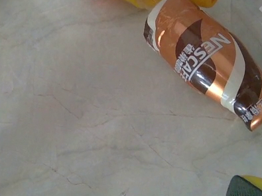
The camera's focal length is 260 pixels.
**Question:** how far sideways is the brown bottle seen at x=209, y=69 from the tool tip
**Answer:** Right: 9.1 centimeters.

**Question:** How far forward, along the gripper's axis, is the brown bottle seen at x=209, y=69 from the tips of the jaws?
**Answer:** Around 12.7 centimeters.

